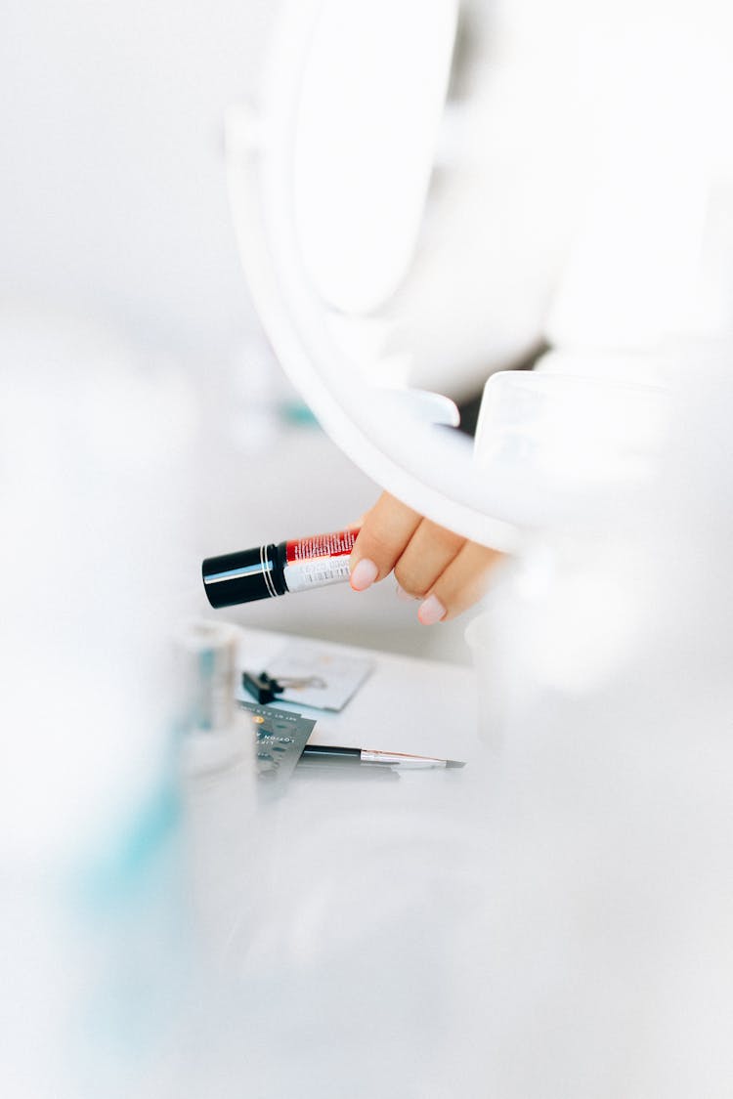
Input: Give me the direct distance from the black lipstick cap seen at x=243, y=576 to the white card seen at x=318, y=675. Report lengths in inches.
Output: approx. 4.5 inches
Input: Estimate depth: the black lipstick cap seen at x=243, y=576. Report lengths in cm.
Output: approx. 43.0 centimeters
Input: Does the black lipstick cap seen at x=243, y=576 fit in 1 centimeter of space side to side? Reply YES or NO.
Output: NO
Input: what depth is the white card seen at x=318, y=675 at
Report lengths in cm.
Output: approx. 52.5 centimeters
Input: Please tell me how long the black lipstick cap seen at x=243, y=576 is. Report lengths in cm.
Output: approx. 3.5 centimeters
